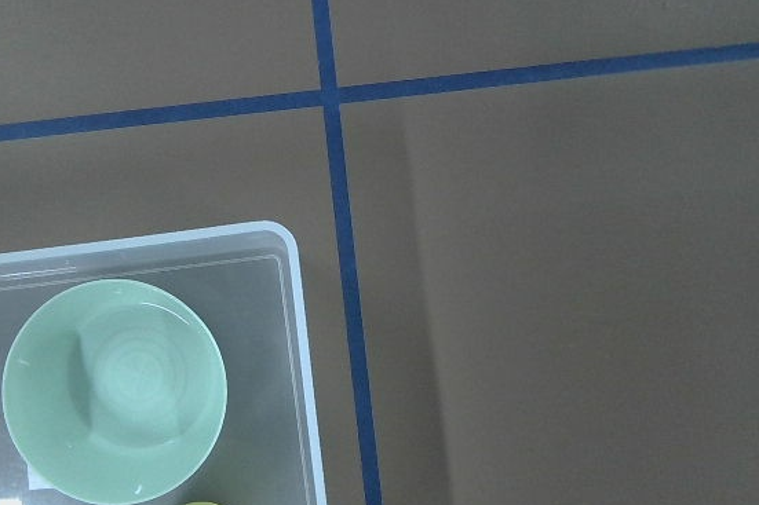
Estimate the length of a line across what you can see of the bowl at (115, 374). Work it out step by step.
Real size ≈ 12.2 cm
Edges: (114, 280), (114, 504)
Size in the image = 504 - 280 = 224 px
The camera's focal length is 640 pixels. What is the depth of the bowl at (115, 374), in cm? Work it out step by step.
Distance from the camera = focal length × real size / size in the image = 640 × 12.2 / 224 = 34.9 cm
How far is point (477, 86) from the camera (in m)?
0.382
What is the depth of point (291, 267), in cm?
28.3
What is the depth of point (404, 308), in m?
0.381
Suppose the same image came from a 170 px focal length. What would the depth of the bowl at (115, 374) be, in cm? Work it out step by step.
Distance from the camera = focal length × real size / size in the image = 170 × 12.2 / 224 = 9.3 cm
